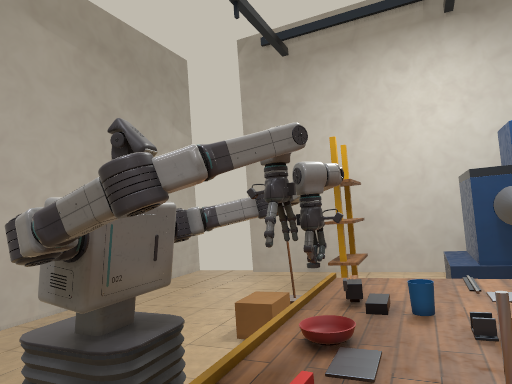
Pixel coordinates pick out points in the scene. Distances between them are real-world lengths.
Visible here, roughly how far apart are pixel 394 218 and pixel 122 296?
20.122 feet

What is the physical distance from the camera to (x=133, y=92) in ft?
22.676

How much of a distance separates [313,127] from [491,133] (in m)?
3.009

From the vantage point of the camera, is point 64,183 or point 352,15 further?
point 352,15

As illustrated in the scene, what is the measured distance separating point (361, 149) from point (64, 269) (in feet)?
20.891

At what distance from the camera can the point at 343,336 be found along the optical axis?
88.3 centimetres

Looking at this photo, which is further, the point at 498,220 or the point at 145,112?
the point at 145,112

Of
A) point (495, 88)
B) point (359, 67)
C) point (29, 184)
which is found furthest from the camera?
point (359, 67)

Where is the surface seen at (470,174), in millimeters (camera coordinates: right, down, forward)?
(2466, -201, 4077)

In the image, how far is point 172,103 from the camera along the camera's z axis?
800.9 cm

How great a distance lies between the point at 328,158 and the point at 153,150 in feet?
20.205

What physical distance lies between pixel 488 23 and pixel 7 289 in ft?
26.899

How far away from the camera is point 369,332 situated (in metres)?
0.986

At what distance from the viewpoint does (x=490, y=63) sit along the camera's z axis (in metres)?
5.839

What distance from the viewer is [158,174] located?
63.1 cm

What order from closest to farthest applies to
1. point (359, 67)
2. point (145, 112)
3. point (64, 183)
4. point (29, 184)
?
point (29, 184)
point (64, 183)
point (359, 67)
point (145, 112)

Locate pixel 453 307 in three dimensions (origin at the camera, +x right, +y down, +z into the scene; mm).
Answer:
(646, 378, 1161)

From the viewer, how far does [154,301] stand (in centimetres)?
541.3

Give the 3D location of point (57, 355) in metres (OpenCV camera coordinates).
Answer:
(-0.512, 0.422, 0.915)

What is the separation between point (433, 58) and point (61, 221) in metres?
6.944

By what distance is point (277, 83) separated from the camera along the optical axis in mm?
7433

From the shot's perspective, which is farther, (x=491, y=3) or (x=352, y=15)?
(x=352, y=15)

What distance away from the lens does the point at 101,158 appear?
238.61 inches
